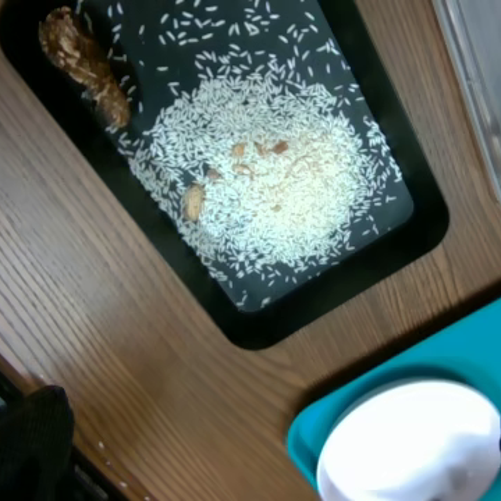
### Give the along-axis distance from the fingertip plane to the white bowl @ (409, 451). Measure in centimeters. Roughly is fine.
25

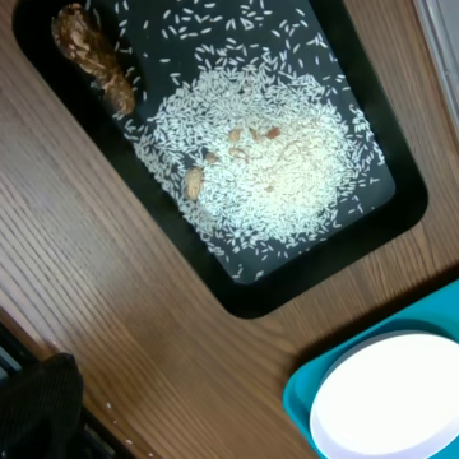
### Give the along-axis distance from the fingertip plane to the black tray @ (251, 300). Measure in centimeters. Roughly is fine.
23

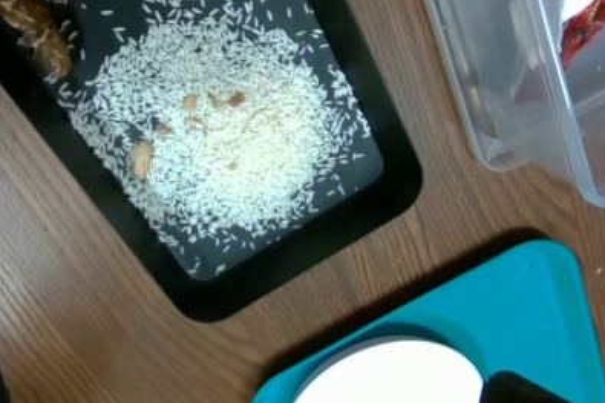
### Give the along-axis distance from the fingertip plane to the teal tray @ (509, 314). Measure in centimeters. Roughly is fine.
28

